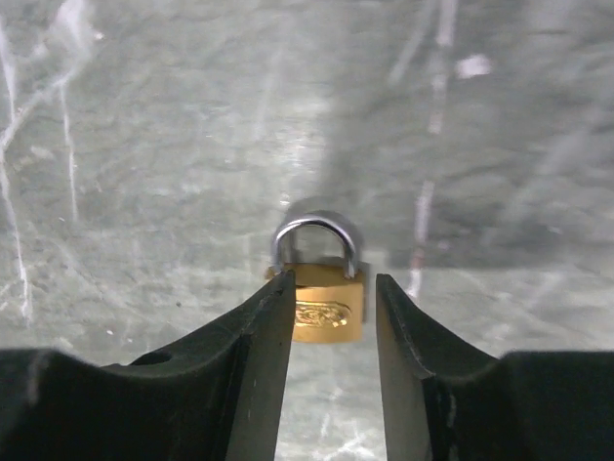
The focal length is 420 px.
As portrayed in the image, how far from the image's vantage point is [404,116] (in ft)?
0.41

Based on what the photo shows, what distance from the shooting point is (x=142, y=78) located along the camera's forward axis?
0.14 m

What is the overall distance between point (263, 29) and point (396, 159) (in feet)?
0.18

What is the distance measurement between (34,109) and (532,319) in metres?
0.20

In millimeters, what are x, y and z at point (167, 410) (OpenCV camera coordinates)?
(-16, 21, 51)

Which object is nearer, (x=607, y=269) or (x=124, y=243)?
(x=607, y=269)

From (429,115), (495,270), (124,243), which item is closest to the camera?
(429,115)

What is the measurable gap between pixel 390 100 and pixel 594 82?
0.182 feet

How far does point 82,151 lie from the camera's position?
0.17m

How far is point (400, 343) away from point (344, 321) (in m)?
0.08

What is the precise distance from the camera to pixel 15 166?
17.8 centimetres

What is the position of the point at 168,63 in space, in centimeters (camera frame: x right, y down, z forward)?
(-4.3, -5.2, 13.6)

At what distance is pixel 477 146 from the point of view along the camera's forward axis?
0.12 m

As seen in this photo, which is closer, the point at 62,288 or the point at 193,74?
the point at 193,74

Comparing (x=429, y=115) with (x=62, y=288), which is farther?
(x=62, y=288)

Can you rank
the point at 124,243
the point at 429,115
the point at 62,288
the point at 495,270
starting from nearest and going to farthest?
the point at 429,115
the point at 495,270
the point at 124,243
the point at 62,288

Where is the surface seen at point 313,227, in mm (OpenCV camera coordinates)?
(3, -1, 155)

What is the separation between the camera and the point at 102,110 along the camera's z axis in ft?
0.50

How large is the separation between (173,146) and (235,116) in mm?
28

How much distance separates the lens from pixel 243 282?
18.2 cm

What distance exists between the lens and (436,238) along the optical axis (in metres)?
0.14

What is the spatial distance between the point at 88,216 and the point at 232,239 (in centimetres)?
6.3

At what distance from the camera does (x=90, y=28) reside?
0.14 meters
